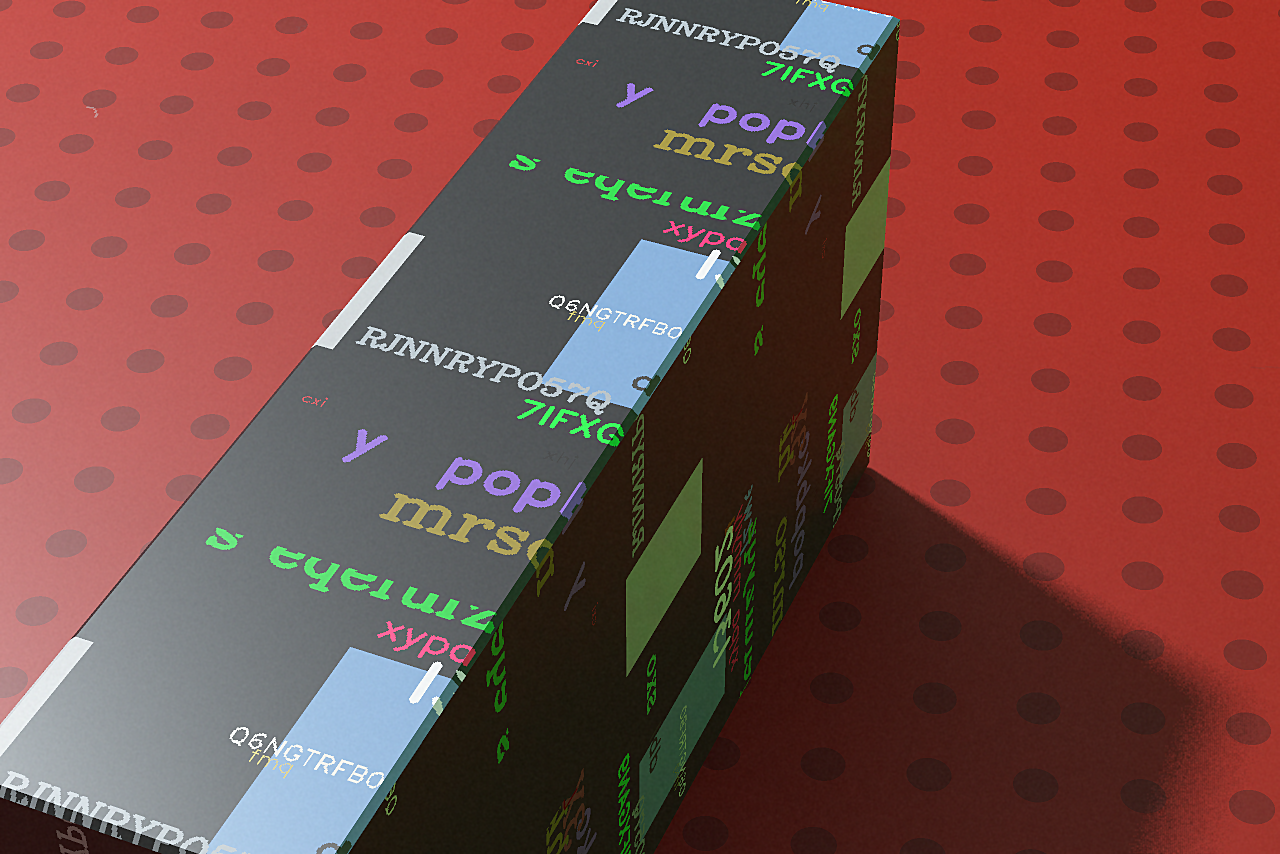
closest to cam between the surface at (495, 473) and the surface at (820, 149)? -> The surface at (495, 473)
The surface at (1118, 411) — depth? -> 43.8 centimetres
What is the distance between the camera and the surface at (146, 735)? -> 27.2 centimetres
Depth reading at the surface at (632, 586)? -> 32.6 centimetres
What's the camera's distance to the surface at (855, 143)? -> 36.9 centimetres
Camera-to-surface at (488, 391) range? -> 31.3 centimetres
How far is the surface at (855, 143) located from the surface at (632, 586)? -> 7.8 centimetres
